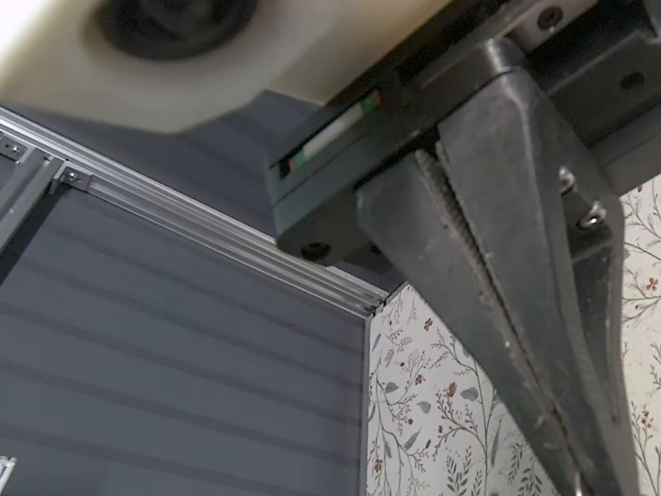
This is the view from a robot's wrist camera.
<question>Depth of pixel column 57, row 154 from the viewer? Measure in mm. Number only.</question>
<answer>771</answer>
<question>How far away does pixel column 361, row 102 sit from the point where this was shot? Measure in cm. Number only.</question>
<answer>12.6</answer>
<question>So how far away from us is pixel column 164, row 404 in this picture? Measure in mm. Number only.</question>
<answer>671</answer>
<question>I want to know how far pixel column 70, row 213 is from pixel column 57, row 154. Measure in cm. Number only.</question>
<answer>7.0</answer>
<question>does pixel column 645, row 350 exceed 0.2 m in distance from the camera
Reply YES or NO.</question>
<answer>YES</answer>
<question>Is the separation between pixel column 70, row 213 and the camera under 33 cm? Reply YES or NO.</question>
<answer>NO</answer>
